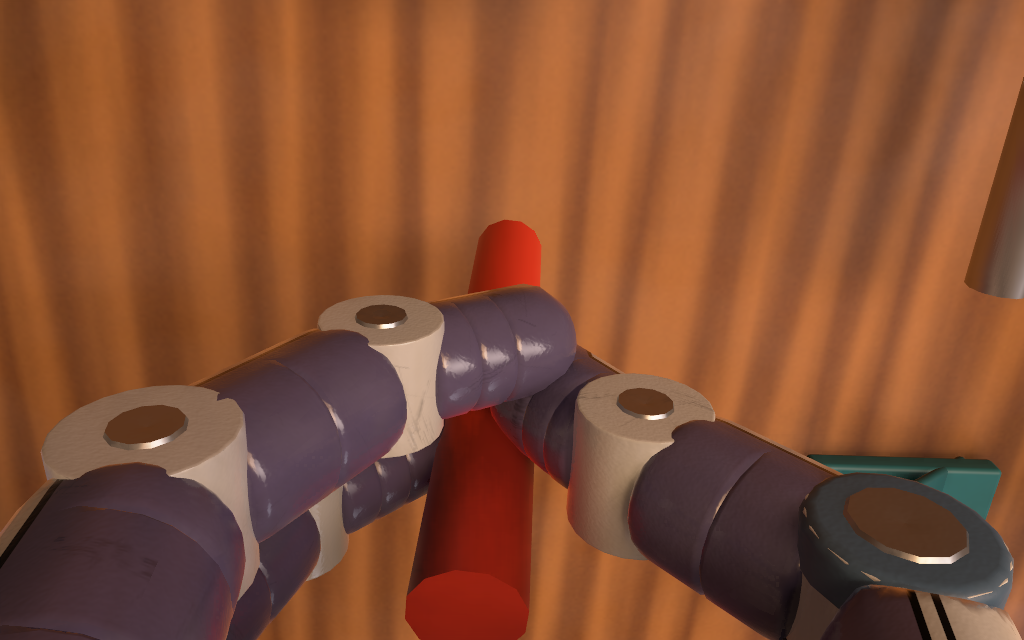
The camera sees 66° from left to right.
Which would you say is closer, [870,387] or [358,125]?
[358,125]

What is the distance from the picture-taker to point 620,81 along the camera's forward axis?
23.4 cm

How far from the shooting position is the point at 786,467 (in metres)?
0.092

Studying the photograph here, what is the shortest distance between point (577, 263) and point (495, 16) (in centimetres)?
7.9

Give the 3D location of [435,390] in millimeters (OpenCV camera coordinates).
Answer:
(-10, 9, 102)

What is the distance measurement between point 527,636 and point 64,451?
280mm

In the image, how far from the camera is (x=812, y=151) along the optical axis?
0.808 ft

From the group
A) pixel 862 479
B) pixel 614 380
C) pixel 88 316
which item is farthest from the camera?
pixel 88 316

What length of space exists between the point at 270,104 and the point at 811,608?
0.203m

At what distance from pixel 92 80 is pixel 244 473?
195mm

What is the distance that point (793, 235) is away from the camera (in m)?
0.257

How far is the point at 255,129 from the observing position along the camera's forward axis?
0.768ft

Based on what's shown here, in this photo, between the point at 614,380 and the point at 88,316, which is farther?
the point at 88,316

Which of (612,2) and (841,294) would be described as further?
(841,294)

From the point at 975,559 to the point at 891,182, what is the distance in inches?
7.92

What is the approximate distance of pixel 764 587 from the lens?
0.279 feet

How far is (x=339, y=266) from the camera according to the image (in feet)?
0.829

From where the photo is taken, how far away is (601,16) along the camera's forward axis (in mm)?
227

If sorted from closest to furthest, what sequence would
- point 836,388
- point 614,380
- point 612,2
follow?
point 614,380 < point 612,2 < point 836,388

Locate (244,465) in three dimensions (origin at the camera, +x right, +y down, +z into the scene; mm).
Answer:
(-26, 14, 77)

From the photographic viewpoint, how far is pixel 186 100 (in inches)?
9.04

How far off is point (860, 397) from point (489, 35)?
7.09 inches

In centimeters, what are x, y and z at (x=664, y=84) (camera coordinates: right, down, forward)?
(4.5, -7.0, 23.5)
